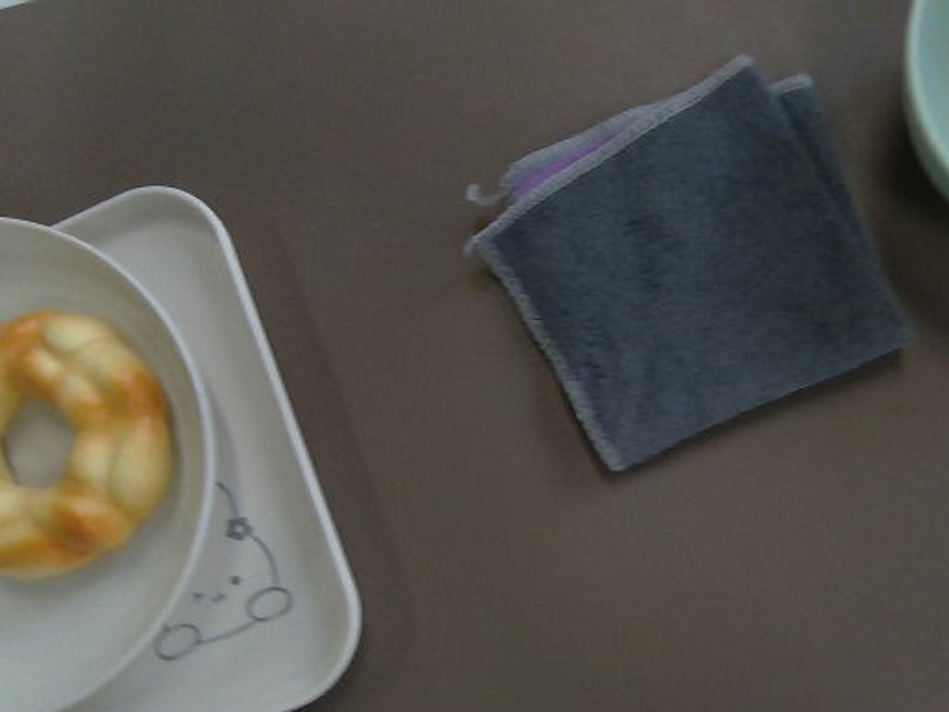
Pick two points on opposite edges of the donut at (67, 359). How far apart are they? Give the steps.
Physical size ~ 9.8 cm
Opposite edges: (86, 315), (86, 563)
Size in the image = 563 - 315 = 248 px
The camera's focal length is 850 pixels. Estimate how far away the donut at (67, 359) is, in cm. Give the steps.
Distance = focal length * physical size / size in the image = 850 * 9.8 / 248 = 33.6 cm
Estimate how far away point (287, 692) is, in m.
0.337
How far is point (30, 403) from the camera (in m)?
0.361
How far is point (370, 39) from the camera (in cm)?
35.4
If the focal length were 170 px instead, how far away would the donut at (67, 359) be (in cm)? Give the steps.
Distance = focal length * physical size / size in the image = 170 * 9.8 / 248 = 6.7 cm
